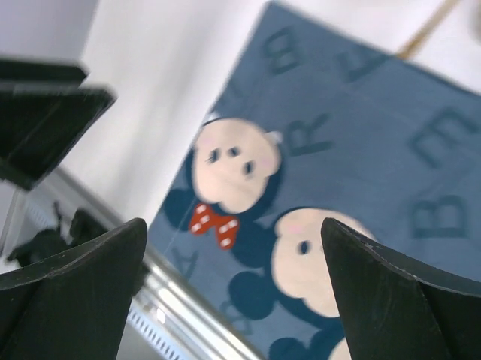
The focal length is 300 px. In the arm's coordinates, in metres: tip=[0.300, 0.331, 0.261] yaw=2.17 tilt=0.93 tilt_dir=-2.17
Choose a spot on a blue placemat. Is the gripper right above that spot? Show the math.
Blue placemat: pixel (329, 127)
Where the gripper would land: (319, 194)
Error right in the picture ≈ 0.010 m
Error up in the picture ≈ 0.083 m
Picture right, in the arm's axes = (cos(yaw), sin(yaw)) = (cos(2.17), sin(2.17)) = (-0.564, 0.826)
Picture up, in the arm's axes = (-sin(yaw), cos(yaw)) = (-0.826, -0.564)
Move = error right × picture right + error up × picture up = 0.010 × (-0.564, 0.826) + 0.083 × (-0.826, -0.564) = (-0.074, -0.039) m
Target = tip + move = (0.300, 0.331) + (-0.074, -0.039) = (0.226, 0.292) m
Distance to move = √((-0.074)² + (-0.039)²) = 0.084 m
Lined up (within 0.02 m)? 0.084 ≥ 0.02, so no
